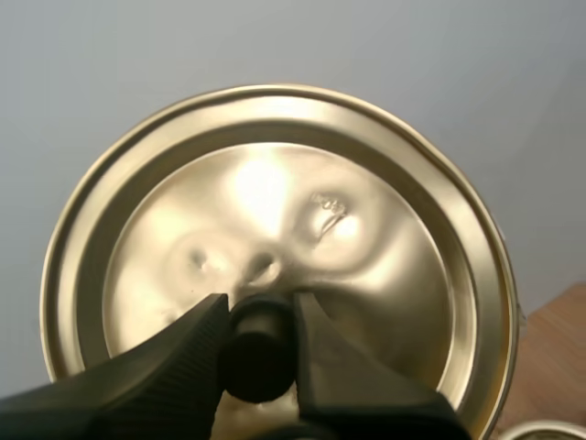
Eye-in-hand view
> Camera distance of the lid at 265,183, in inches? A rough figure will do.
6 inches
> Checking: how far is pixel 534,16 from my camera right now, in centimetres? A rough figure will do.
32 centimetres
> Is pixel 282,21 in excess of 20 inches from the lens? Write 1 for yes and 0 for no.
0
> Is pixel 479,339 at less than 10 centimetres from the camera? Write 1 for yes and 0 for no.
0
